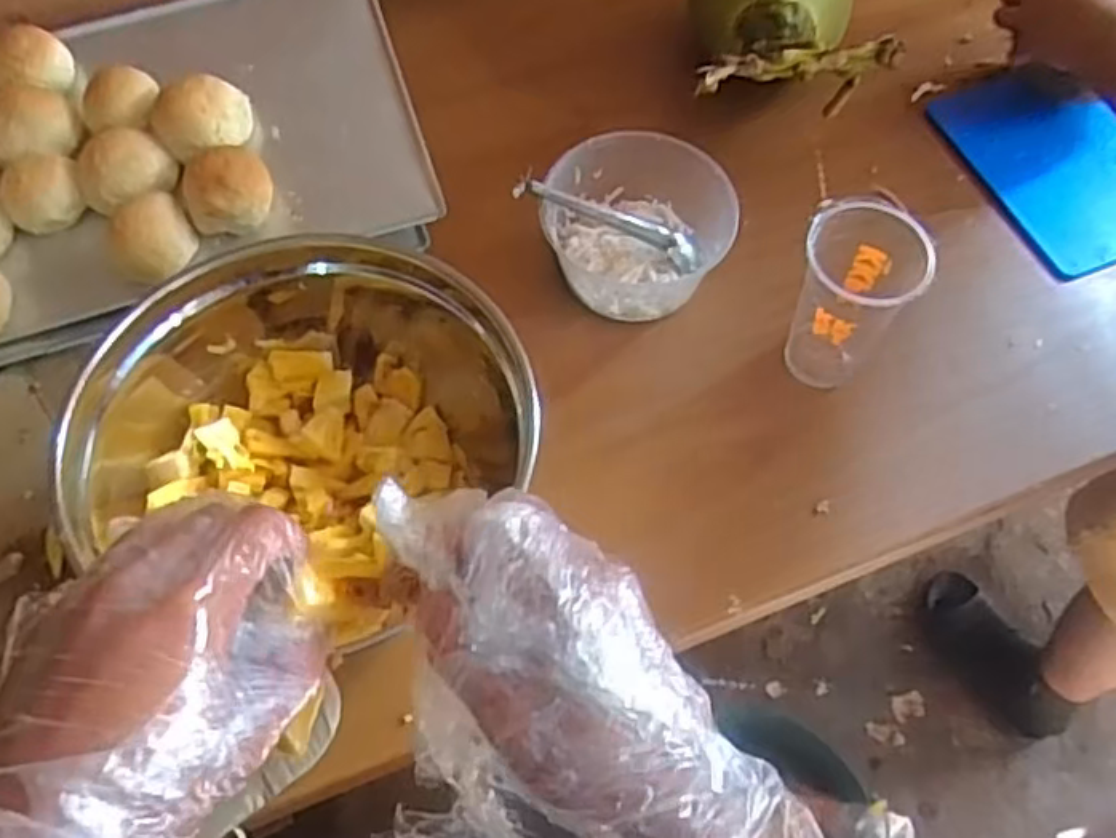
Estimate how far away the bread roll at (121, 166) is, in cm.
84.3
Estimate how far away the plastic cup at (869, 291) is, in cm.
79.3
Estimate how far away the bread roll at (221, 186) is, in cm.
82.9
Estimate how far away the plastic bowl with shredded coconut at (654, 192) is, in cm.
87.0
